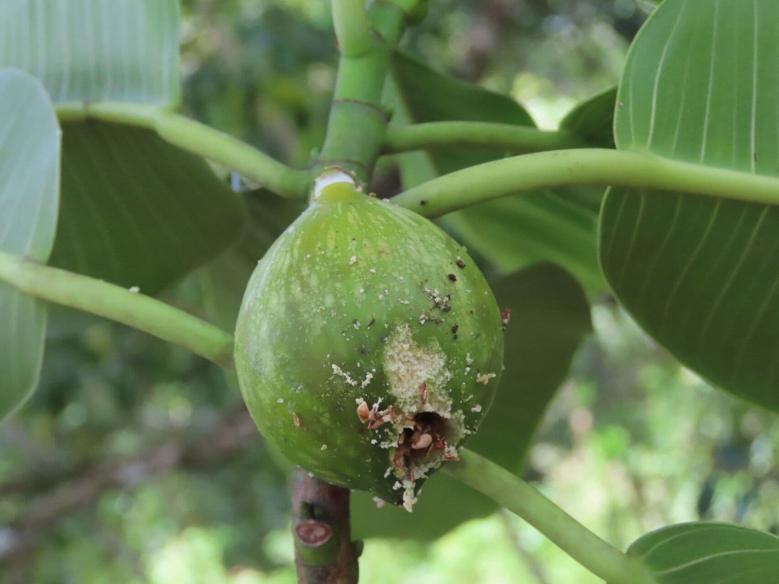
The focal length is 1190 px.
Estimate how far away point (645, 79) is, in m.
0.184
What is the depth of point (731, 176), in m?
0.181
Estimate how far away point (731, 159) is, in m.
0.183
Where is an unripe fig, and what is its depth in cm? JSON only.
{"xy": [368, 343], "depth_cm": 14.3}
